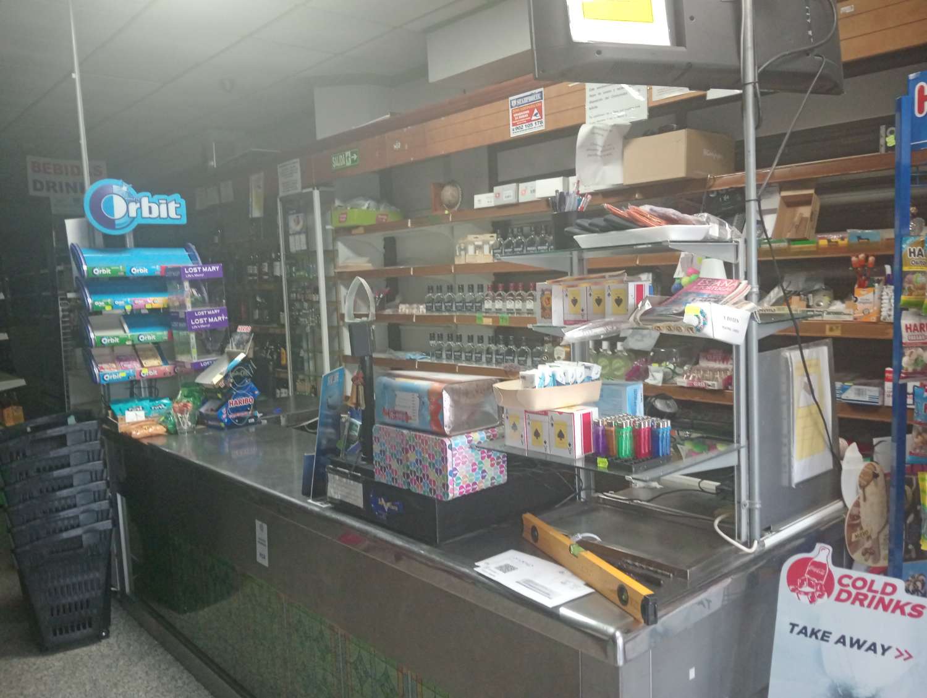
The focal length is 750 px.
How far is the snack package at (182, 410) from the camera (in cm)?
292.6
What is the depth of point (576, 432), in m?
1.462
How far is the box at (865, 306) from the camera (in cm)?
246.8
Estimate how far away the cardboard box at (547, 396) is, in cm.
158.2
